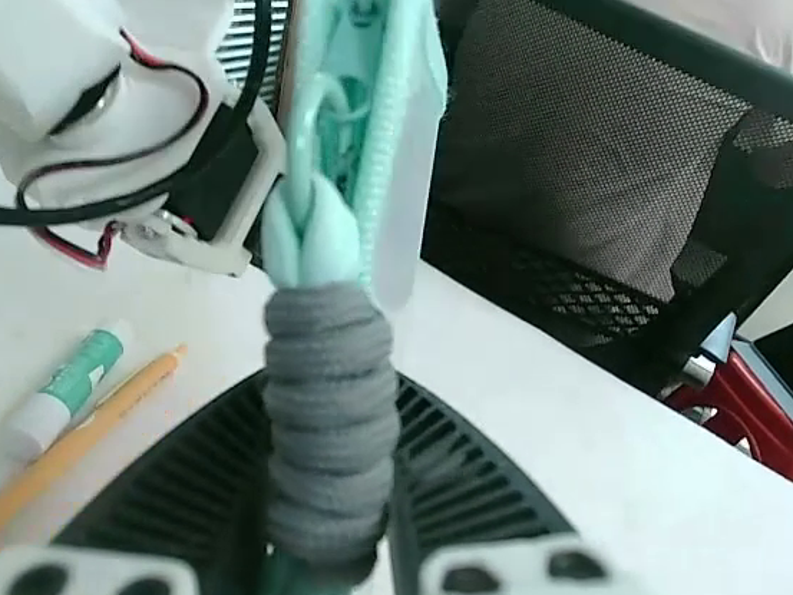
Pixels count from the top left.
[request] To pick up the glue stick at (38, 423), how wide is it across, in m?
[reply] about 0.019m
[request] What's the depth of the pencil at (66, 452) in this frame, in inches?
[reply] about 11.2in
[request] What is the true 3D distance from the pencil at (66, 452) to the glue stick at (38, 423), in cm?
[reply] about 1.8cm
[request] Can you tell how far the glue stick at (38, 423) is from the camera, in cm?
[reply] about 27.9cm
